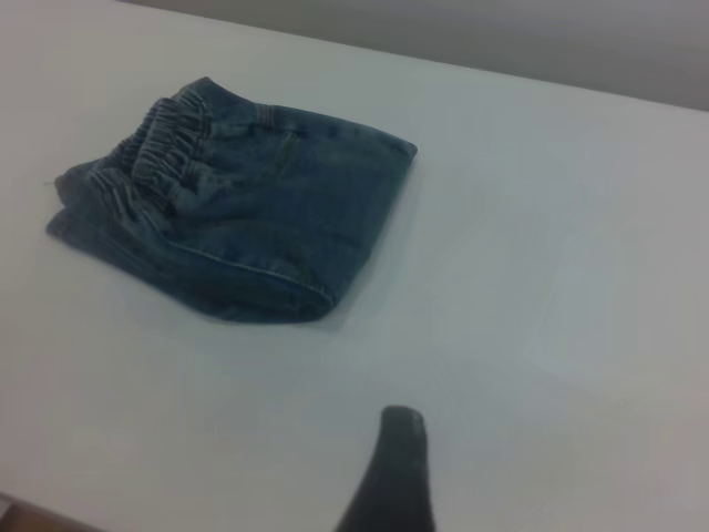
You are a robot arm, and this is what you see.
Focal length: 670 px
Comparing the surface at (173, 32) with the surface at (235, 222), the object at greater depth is the surface at (173, 32).
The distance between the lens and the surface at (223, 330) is 0.53 meters.
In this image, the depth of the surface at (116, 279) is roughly 0.56 meters.
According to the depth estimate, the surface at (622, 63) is 0.77 meters from the camera.
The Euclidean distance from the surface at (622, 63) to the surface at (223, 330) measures 0.55 meters.
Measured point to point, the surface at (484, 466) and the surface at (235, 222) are 0.28 meters apart.
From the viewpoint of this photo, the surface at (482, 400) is 0.49 meters away.
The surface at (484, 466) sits 0.47 meters from the camera.
